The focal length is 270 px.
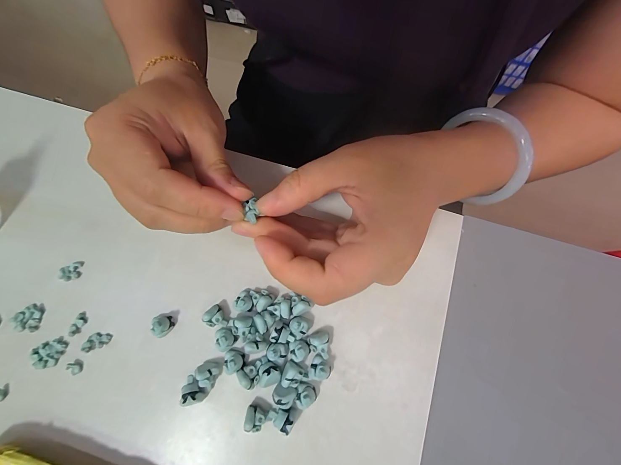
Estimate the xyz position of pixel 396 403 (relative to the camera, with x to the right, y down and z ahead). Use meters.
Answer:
(0.047, 0.093, 0.148)

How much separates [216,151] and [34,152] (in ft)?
0.559

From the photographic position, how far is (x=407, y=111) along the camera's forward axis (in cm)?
27.1

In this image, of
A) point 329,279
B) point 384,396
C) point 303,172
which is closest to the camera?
point 329,279

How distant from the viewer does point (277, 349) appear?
15.1 centimetres

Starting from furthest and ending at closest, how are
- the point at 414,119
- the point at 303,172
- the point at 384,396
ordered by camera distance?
1. the point at 414,119
2. the point at 384,396
3. the point at 303,172

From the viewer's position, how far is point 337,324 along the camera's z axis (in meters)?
0.162

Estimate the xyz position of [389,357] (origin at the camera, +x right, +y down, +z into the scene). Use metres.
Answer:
(0.045, 0.072, 0.156)

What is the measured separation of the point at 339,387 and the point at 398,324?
49 mm

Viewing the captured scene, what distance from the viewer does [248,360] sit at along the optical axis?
15.8 cm

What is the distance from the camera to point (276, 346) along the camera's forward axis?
151 mm

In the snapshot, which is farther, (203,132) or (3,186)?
(3,186)

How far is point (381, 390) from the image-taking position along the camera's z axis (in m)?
0.151

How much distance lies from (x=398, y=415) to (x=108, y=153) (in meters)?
0.189

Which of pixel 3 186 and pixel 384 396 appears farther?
pixel 3 186

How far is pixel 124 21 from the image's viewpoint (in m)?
0.213

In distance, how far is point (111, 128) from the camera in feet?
0.381

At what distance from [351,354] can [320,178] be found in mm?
102

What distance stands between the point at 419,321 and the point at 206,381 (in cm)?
12.4

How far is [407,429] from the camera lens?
144mm

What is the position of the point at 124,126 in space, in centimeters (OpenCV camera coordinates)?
(-7.9, -4.5, 11.6)

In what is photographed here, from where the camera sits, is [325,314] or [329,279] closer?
[329,279]

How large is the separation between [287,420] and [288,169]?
0.151 meters
